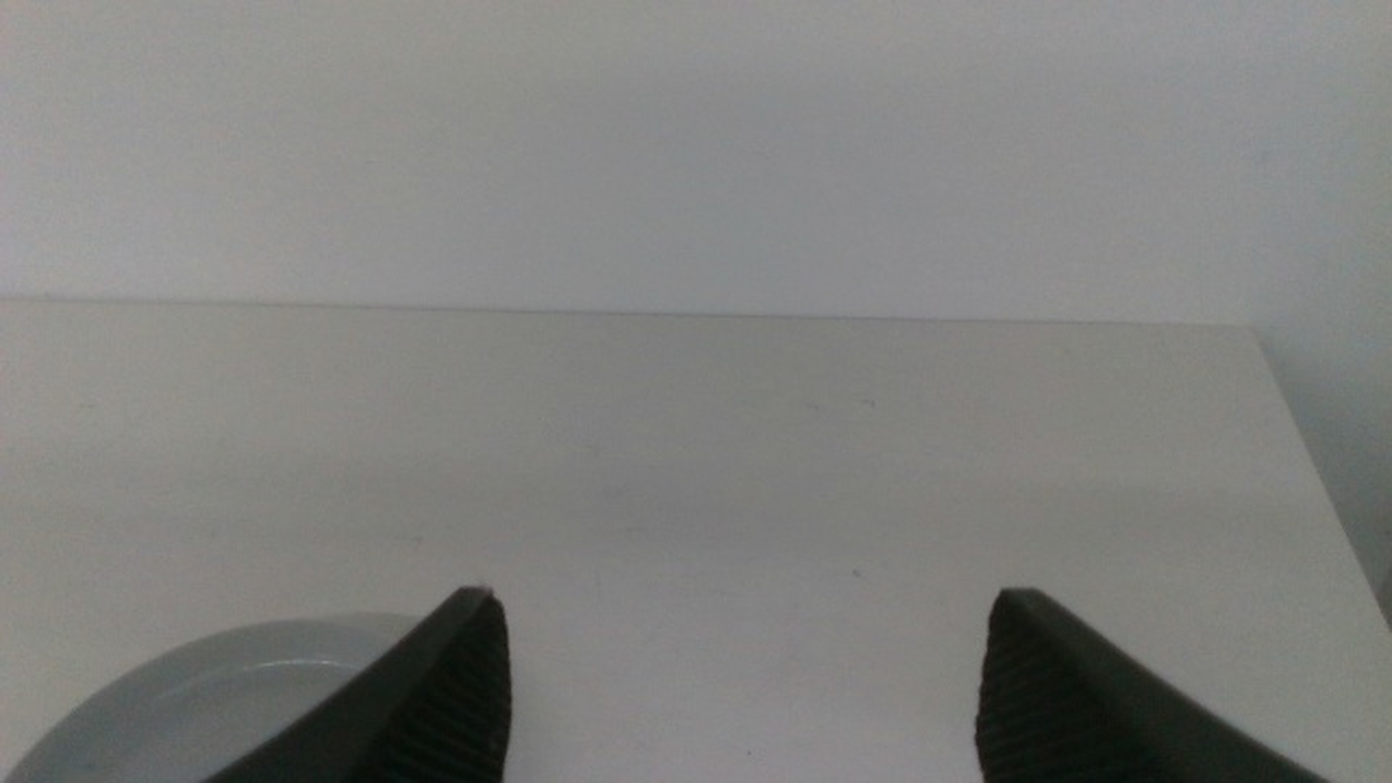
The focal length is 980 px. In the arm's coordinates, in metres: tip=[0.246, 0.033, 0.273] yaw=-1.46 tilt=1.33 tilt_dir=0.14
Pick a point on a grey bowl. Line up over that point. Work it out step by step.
Grey bowl: pixel (218, 697)
Where the gripper would land: below the image
Gap right in the image ≈ -0.247 m
Gap up in the image ≈ 0.206 m
Image right, in the arm's axes = (cos(yaw), sin(yaw)) = (cos(-1.46), sin(-1.46)) = (0.111, -0.994)
Image up, in the arm's axes = (-sin(yaw), cos(yaw)) = (0.994, 0.111)
Move = gap right · image right + gap up · image up = -0.247 · (0.111, -0.994) + 0.206 · (0.994, 0.111) = (0.177, 0.268) m
Goal = tip + move = (0.246, 0.033) + (0.177, 0.268) = (0.423, 0.301) m
Length of the move = √(0.177² + 0.268²) = 0.321 m
Lined up to begin with (within 0.02 m)? 0.321 ≥ 0.02, so no
